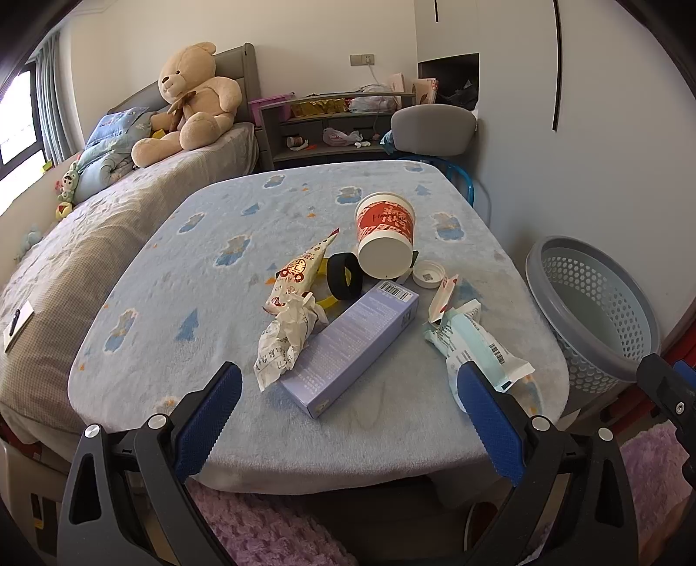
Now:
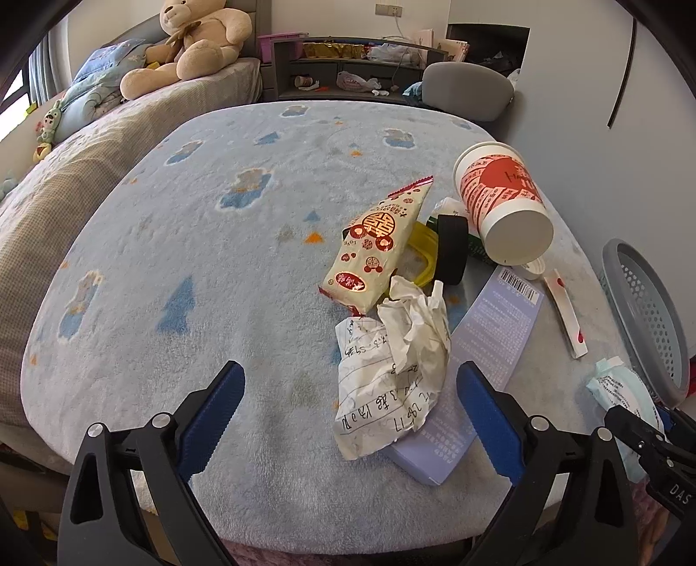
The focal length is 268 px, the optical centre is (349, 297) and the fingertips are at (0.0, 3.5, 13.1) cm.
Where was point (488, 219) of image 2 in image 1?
[358, 251]
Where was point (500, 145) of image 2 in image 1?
[384, 193]
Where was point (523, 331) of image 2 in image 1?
[387, 320]
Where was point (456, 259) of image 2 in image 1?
[338, 280]
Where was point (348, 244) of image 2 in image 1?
[278, 281]
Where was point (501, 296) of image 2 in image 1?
[375, 300]
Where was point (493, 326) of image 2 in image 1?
[361, 318]
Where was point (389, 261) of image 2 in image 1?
[300, 287]
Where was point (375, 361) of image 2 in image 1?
[273, 335]
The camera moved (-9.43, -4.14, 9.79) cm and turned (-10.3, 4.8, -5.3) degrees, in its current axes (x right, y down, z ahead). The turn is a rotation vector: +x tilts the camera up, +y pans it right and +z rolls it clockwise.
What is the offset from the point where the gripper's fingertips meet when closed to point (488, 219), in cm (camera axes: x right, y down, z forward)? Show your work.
In image 1: (358, 251)
Lens distortion: too large to triangulate
Estimated depth ~ 14.9 cm
Right of the camera ~ 8.8 cm
Down from the camera ~ -4.9 cm
From the fingertips = (right, down, depth) - fingertips = (8.8, -4.9, 14.9) - (0.0, 3.5, 13.1) = (8.8, -8.4, 1.8) cm
If I closed now, would that point be between the fingertips? no
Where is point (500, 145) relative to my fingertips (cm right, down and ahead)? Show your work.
In image 1: (384, 193)
Lens distortion: too large to triangulate
Estimated depth ~ 16.3 cm
Right of the camera ~ 12.0 cm
Down from the camera ~ -12.1 cm
From the fingertips = (right, down, depth) - fingertips = (12.0, -12.1, 16.3) - (0.0, 3.5, 13.1) = (12.0, -15.6, 3.2) cm
If I closed now, would that point be between the fingertips? no
